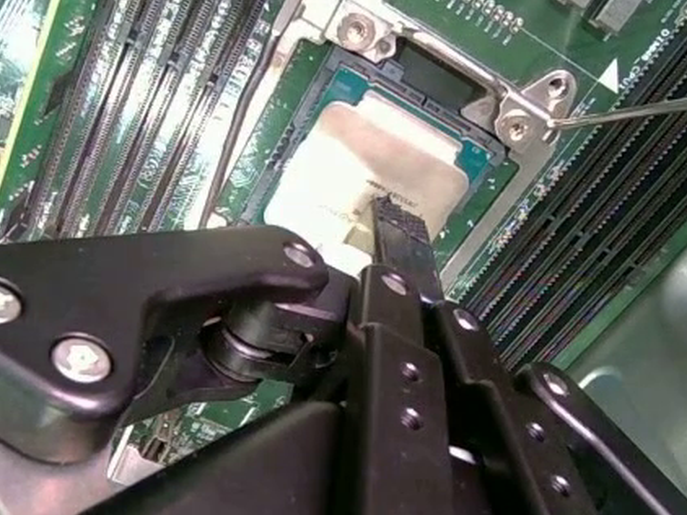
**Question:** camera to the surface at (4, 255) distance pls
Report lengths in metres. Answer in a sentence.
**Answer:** The camera sees the surface at (4, 255) at a depth of 0.079 metres.

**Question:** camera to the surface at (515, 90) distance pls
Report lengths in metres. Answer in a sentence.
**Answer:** The camera sees the surface at (515, 90) at a depth of 0.160 metres.

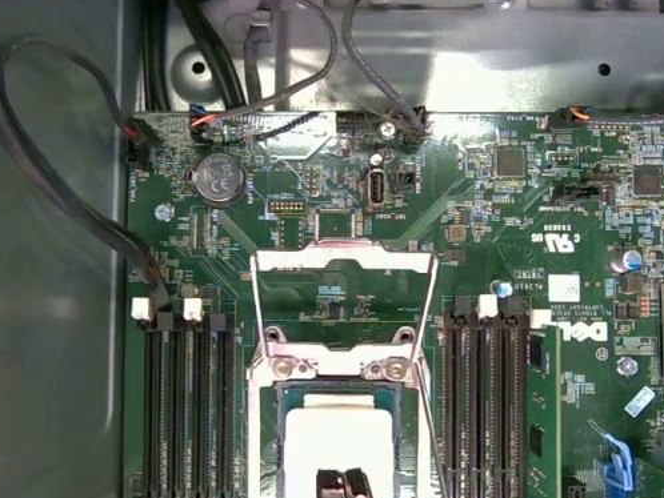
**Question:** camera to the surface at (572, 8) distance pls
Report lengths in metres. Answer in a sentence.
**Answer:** The camera sees the surface at (572, 8) at a depth of 0.248 metres.

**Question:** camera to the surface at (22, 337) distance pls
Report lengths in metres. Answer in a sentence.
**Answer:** The camera sees the surface at (22, 337) at a depth of 0.150 metres.

